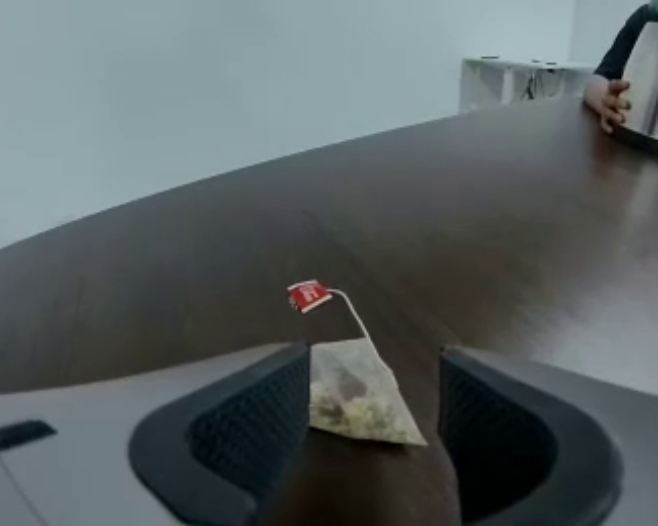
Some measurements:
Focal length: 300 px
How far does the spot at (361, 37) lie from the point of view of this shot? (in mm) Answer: 1310 mm from the camera.
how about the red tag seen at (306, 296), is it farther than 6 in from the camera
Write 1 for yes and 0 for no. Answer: 1
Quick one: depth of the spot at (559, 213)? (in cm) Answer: Looks like 22.9 cm.
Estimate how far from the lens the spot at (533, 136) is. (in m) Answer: Looks like 0.377 m.
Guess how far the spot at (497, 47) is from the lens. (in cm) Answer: I'd estimate 165.2 cm.
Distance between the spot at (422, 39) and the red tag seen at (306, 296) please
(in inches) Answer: Estimated: 74.5 in.
